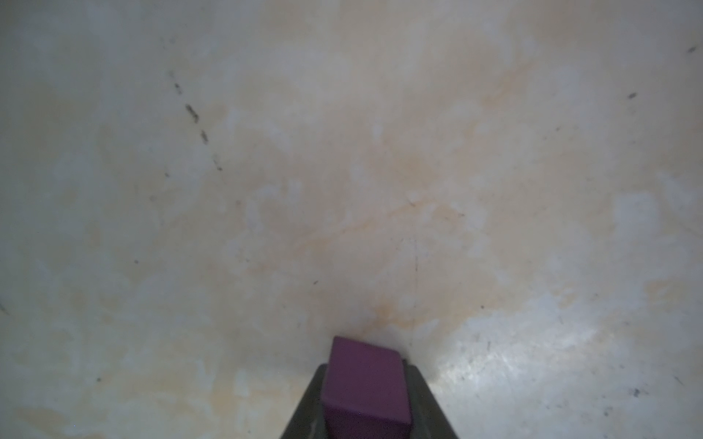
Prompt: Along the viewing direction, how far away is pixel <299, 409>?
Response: about 70 mm

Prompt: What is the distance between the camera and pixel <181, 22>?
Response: about 77 mm

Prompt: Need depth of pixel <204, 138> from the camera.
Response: about 83 mm

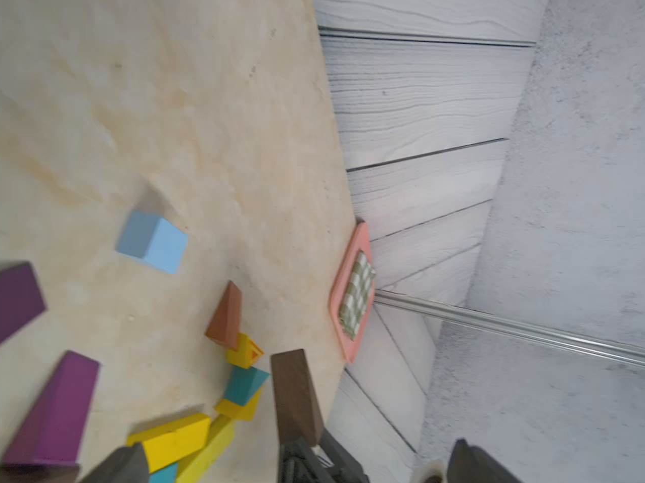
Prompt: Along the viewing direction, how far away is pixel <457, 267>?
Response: about 837 mm

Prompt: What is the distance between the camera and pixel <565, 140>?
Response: about 598 mm

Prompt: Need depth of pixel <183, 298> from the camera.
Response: about 292 mm

